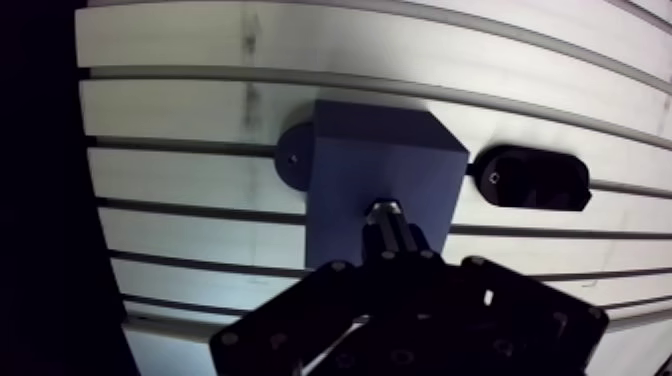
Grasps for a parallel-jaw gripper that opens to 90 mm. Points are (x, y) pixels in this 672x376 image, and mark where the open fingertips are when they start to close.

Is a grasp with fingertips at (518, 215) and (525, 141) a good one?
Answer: Yes

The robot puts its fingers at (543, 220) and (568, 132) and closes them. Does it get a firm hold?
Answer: Yes

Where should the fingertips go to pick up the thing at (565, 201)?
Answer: [[538, 212], [539, 141]]

